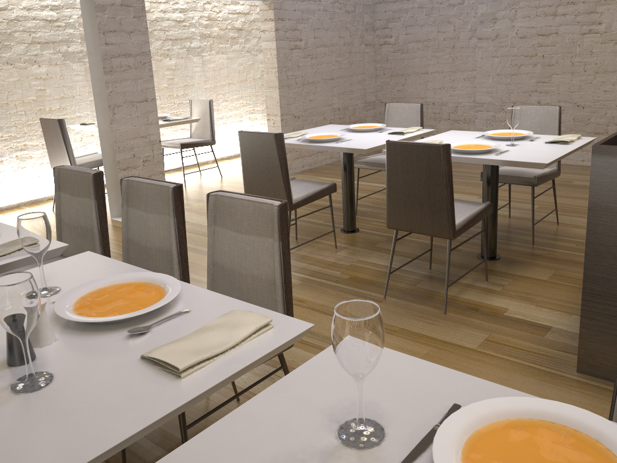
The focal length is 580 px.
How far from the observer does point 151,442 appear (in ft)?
7.36

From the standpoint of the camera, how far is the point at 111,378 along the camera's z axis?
1.22 metres

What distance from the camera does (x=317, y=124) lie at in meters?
7.06

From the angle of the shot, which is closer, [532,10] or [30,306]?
[30,306]

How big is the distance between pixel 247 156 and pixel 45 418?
2.84 meters

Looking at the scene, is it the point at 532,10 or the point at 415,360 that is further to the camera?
the point at 532,10

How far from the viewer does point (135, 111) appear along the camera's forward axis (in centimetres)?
511

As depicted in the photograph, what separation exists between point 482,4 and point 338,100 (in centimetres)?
202

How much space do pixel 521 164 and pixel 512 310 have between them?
2.56 ft

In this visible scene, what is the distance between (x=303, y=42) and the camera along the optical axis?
6.63 metres

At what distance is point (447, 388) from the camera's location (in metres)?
1.12

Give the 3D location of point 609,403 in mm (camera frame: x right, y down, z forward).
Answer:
(1174, 671, 2307)

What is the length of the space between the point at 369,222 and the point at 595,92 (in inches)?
127

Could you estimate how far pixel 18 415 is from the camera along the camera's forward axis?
1.12 meters

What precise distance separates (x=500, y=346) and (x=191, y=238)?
8.75 feet

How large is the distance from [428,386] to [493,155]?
2429 mm

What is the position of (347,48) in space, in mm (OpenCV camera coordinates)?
(492, -2309, 7279)

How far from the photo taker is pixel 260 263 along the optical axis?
2.03 metres

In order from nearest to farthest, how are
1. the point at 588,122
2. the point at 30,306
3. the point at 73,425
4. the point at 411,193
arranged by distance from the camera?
the point at 73,425 → the point at 30,306 → the point at 411,193 → the point at 588,122

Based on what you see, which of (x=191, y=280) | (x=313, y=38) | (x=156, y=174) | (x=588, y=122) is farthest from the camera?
(x=313, y=38)

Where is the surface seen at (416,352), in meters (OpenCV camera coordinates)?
(0.51, 0.56, 2.76)

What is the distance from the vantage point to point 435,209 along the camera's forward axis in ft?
9.97

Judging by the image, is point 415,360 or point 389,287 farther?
point 389,287
